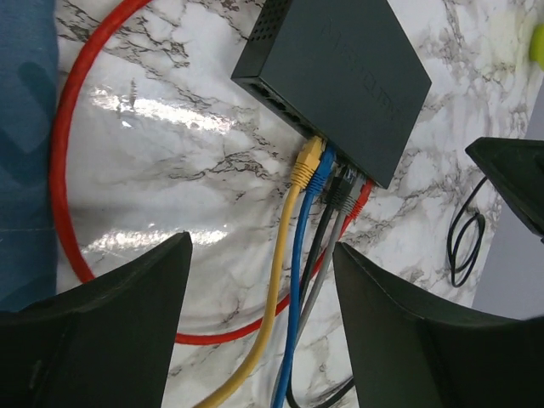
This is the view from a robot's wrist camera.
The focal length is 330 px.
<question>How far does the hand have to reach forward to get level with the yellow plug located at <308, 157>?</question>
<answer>~81 mm</answer>
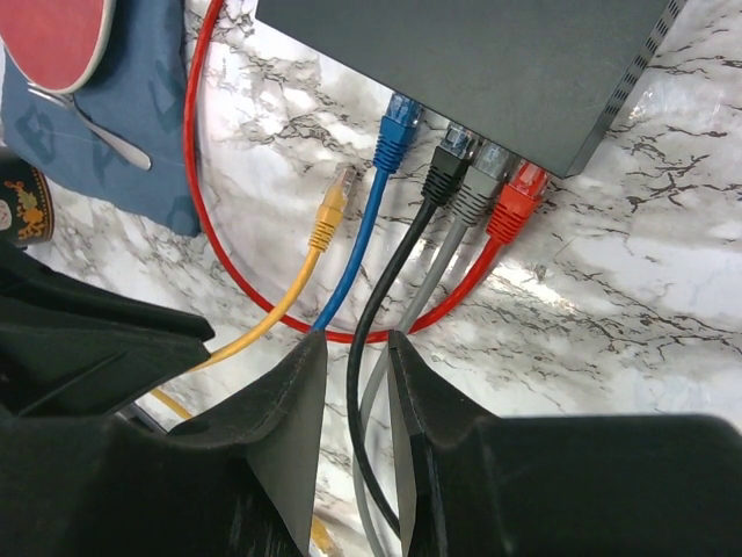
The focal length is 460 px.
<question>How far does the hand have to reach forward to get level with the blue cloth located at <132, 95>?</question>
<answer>~212 mm</answer>
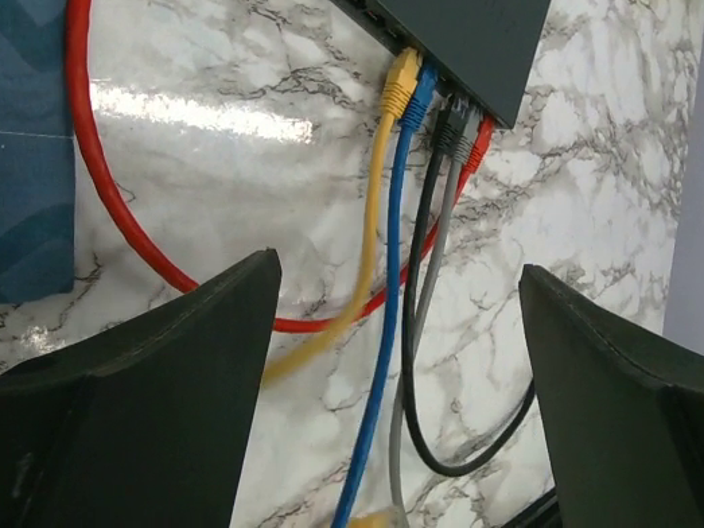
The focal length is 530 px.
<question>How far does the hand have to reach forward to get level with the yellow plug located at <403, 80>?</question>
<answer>~131 mm</answer>
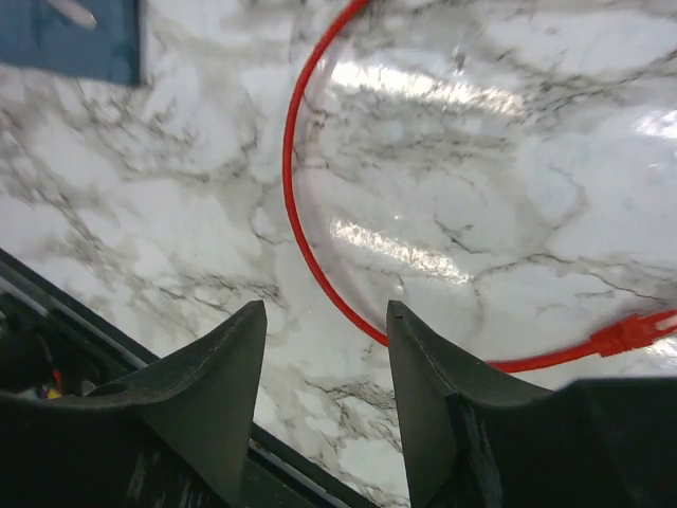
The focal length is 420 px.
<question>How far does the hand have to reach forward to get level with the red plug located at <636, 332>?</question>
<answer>~6 mm</answer>
